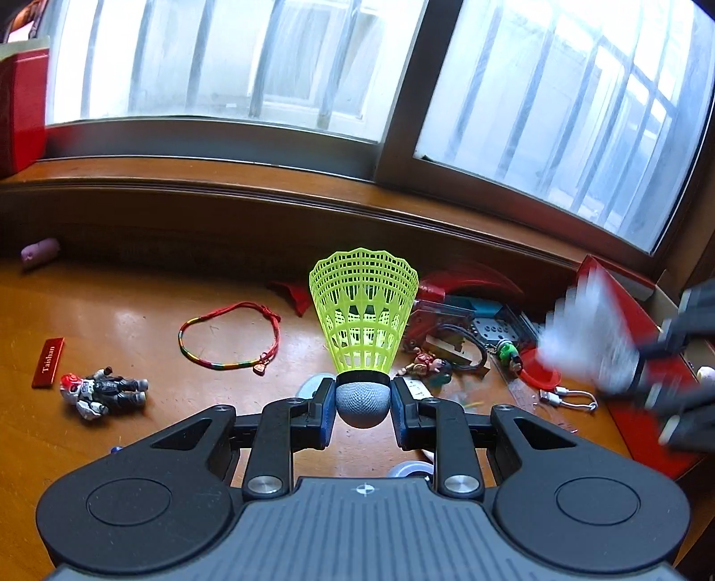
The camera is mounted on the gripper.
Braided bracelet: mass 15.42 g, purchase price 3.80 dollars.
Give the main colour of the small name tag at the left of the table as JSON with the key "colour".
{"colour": "red"}

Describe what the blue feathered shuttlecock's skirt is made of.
The shuttlecock isn't blue or feathered; its skirt is neon yellow-green plastic mesh.

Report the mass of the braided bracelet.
15.42 g

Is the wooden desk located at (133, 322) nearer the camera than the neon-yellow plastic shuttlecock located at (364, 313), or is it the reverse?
It looks like the neon-yellow plastic shuttlecock is nearer.

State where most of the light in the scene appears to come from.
The bright windows at the back

